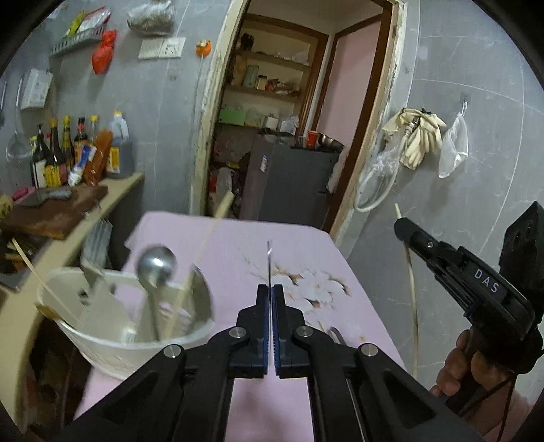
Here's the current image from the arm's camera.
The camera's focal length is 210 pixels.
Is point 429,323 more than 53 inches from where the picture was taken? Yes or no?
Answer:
no
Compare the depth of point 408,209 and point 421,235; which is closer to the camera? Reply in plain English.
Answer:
Going with point 421,235.
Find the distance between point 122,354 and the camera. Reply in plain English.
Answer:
Roughly 4.8 inches from the viewpoint.
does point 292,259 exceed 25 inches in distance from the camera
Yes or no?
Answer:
no
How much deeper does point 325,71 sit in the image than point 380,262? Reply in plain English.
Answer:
Around 21.6 inches, I think.
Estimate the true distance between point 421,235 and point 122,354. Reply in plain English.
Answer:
That's roughly 10.1 inches.
